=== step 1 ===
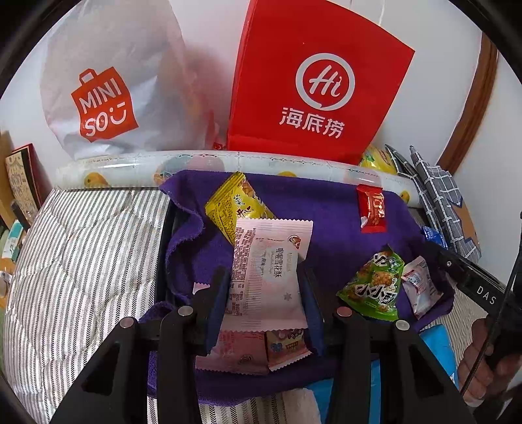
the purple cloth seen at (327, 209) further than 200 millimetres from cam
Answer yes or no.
yes
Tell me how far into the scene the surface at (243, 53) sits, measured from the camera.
~172 millimetres
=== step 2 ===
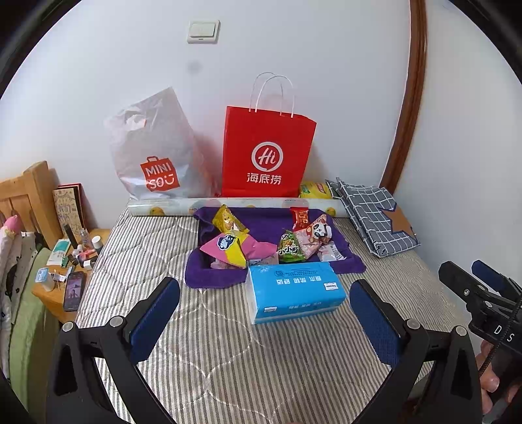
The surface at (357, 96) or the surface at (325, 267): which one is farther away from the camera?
the surface at (357, 96)
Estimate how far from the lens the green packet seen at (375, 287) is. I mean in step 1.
~157 millimetres
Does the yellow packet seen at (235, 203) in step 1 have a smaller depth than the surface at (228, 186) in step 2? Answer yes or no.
yes
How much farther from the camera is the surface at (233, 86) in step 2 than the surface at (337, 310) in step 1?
412 millimetres
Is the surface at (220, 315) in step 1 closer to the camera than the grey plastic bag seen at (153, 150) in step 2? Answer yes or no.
yes
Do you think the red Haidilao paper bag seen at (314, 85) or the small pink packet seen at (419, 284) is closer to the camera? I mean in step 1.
the small pink packet
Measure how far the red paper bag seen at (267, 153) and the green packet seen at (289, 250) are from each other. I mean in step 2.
~260 millimetres
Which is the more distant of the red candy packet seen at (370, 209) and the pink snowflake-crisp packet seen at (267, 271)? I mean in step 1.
the red candy packet
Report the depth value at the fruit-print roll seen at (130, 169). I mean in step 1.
~190 millimetres
